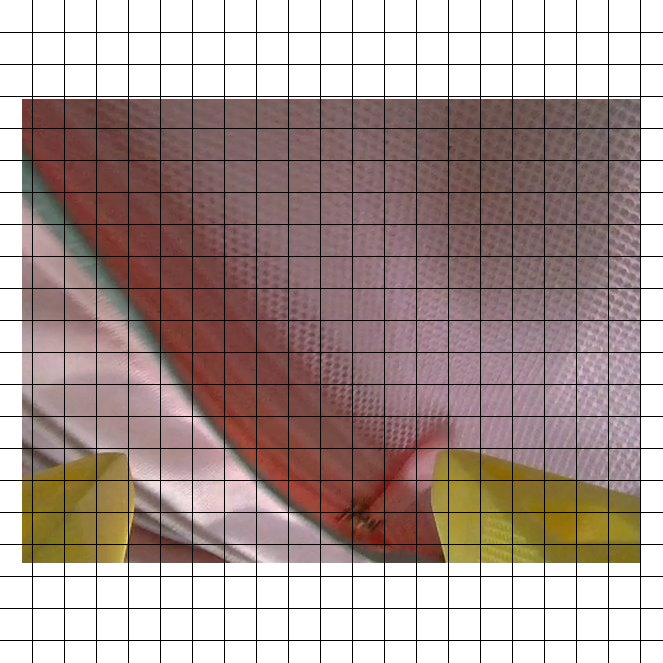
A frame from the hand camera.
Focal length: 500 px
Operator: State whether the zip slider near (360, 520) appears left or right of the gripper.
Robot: Right.
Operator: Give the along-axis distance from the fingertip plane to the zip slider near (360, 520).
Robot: 2.7 centimeters.
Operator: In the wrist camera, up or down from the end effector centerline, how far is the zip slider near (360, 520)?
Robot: Down: 4.7 centimeters.
